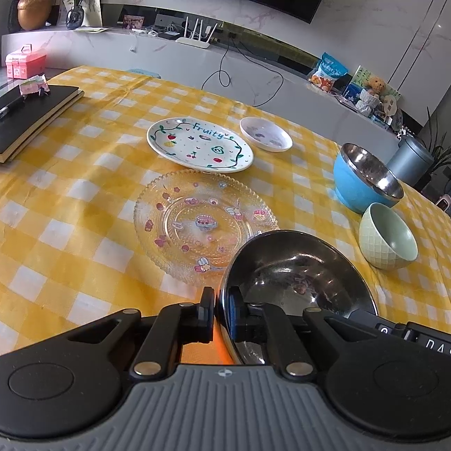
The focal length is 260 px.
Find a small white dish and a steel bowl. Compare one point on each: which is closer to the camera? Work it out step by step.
Small white dish: at (265, 134), depth ≈ 42.8 cm
Steel bowl: at (295, 274), depth ≈ 19.3 cm
Depths: 19.3 < 42.8
Closer to the camera: steel bowl
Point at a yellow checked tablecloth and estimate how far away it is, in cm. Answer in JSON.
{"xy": [49, 214], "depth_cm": 20.6}
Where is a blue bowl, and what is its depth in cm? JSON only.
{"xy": [358, 184], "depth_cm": 31.7}
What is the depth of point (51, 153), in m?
0.253
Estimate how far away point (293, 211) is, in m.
0.320
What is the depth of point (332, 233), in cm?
31.9
